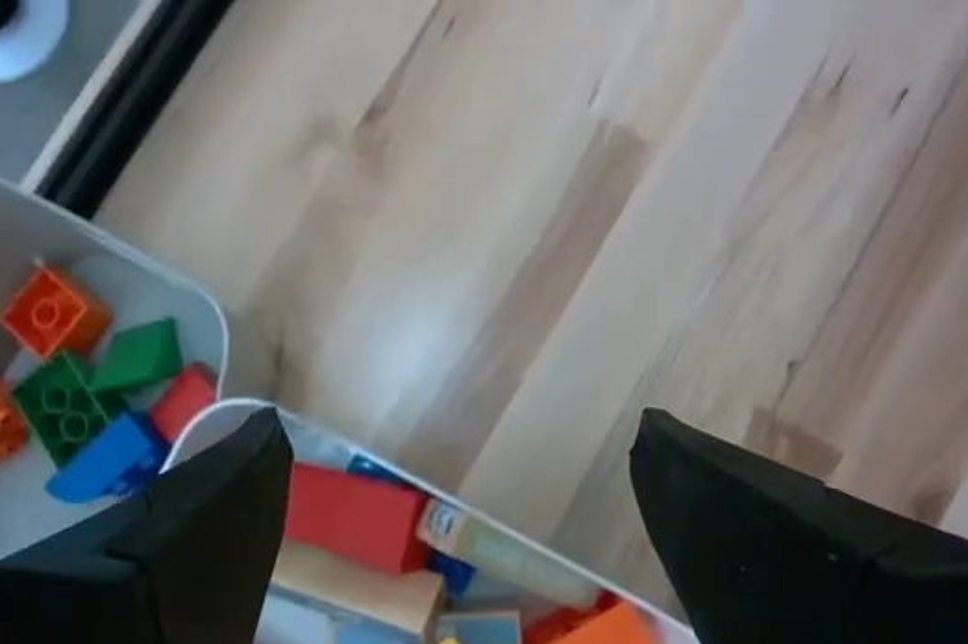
[request] pointing at the blue block at pixel (x=115, y=463): required horizontal and vertical move
A rough figure will do.
[reply] To center the blue block at pixel (x=115, y=463) on the tool axis, the gripper moves 13 centimeters to the left and 8 centimeters down.
[request] I'm the arm. In my wrist camera, how far is the red block at pixel (x=354, y=515) above or below where I'm pointing? A rough figure will do.
[reply] Viewed through the wrist-mounted camera, the red block at pixel (x=354, y=515) is displaced vertically from the gripper's boresight by 8 centimeters down.
[request] Which way, and how far, should the hand shift sideways to be centered on the green block at pixel (x=67, y=413)? A rough figure will do.
[reply] Measured left/right from the fingertips, the green block at pixel (x=67, y=413) sits 16 centimeters to the left.
[request] is the red block at pixel (x=354, y=515) on the gripper's right side
Return a boolean.
[reply] false
